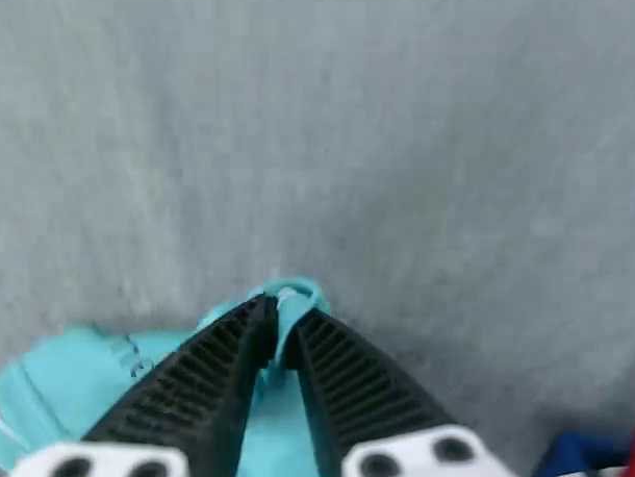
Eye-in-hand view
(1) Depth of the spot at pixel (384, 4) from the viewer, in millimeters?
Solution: 283
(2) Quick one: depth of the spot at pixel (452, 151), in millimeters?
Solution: 280
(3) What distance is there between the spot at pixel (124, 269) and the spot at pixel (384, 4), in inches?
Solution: 8.8
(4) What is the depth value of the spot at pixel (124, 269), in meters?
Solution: 0.283
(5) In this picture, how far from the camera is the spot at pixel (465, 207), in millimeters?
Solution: 279
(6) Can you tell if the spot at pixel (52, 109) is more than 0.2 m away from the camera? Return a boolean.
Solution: true
